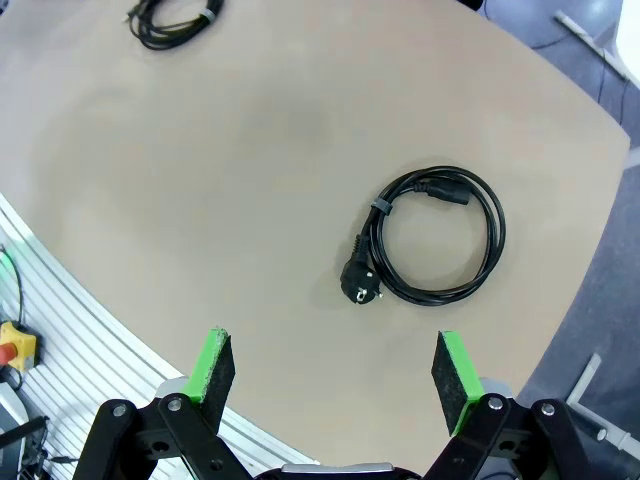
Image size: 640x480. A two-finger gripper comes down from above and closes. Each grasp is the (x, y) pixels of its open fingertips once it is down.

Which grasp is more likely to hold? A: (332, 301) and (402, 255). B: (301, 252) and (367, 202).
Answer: A

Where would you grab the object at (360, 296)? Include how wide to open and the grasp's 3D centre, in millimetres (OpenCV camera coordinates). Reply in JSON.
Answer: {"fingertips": [[355, 214], [395, 239]], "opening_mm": 50, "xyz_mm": [57, -20, 382]}

